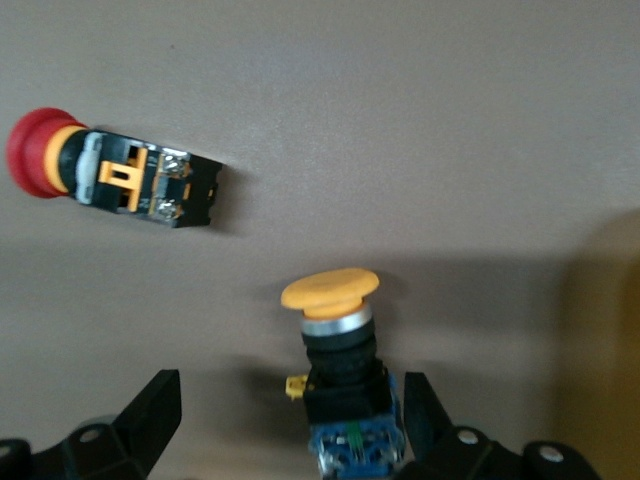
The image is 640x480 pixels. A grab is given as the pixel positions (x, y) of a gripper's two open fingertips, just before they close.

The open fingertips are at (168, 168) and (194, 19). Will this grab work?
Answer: No

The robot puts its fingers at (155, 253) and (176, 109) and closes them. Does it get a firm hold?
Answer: Yes

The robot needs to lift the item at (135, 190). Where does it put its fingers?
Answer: [[122, 231], [146, 116]]

